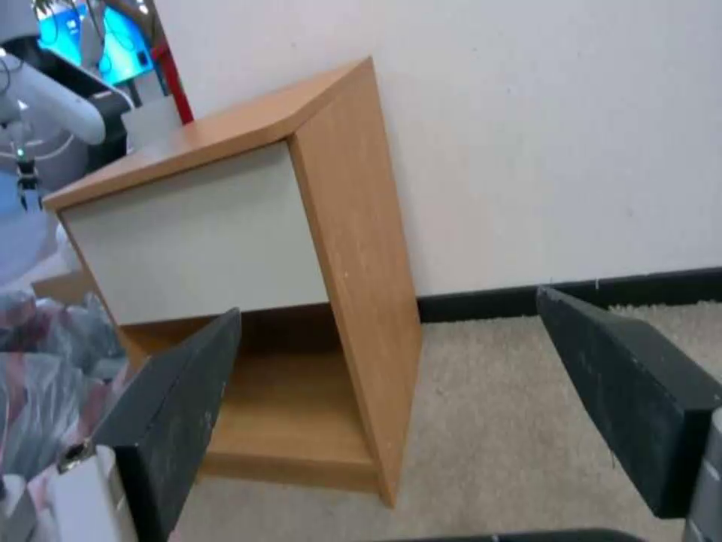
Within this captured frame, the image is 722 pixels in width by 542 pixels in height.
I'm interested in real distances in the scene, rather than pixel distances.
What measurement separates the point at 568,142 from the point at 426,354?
0.400m

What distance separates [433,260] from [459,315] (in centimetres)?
12.0

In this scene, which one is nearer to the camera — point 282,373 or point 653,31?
point 653,31

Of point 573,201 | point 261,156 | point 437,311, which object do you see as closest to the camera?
point 261,156

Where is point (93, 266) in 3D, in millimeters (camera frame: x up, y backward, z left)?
(6, -548, 408)

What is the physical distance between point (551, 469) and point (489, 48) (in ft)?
1.641

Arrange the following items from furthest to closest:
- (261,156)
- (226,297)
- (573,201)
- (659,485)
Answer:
(573,201) → (226,297) → (261,156) → (659,485)

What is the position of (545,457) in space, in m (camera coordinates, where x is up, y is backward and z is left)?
(-0.213, -0.558, -0.278)

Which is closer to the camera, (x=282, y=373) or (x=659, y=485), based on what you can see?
(x=659, y=485)

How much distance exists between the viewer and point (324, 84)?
496 millimetres

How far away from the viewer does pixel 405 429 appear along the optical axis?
64.8 cm

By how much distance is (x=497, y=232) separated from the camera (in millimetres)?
720

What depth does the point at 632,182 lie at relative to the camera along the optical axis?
2.032 ft

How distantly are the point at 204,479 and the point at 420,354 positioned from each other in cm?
46.7

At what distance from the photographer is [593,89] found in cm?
58.0

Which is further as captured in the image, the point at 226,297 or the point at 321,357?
the point at 321,357

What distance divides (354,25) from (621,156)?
0.479 meters

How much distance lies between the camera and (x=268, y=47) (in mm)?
687

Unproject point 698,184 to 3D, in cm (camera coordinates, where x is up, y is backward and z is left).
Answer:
(10.6, -59.5, -54.6)

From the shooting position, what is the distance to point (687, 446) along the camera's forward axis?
0.073 m

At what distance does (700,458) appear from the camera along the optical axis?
0.240 feet

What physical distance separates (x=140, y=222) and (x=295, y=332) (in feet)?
1.339

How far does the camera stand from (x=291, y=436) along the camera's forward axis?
62.2 centimetres
